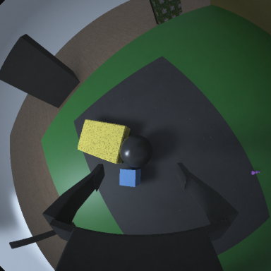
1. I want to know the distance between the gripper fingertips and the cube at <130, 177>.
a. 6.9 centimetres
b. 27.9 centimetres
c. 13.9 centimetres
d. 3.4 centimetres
a. 6.9 centimetres
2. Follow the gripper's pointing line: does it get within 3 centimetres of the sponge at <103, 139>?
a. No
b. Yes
a. No
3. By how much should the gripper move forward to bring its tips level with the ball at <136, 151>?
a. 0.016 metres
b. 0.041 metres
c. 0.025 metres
b. 0.041 metres
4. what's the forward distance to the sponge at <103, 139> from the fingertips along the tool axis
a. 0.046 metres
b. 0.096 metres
b. 0.096 metres
